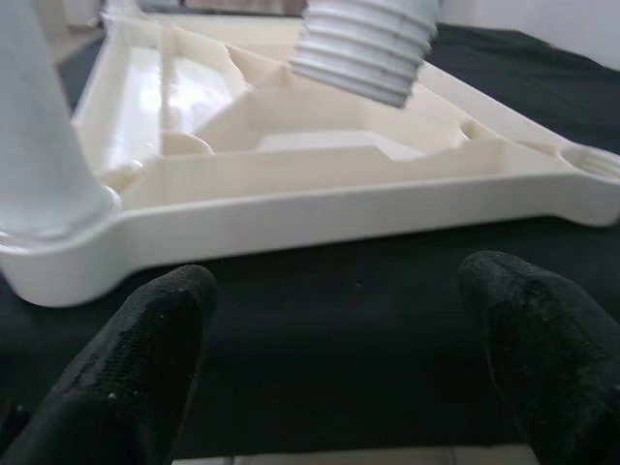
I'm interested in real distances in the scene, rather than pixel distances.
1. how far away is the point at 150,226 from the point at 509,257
0.158 m
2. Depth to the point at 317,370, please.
0.194 m
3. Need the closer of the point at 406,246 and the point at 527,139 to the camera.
The point at 406,246
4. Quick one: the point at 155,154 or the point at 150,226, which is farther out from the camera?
The point at 155,154
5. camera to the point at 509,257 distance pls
0.090 m
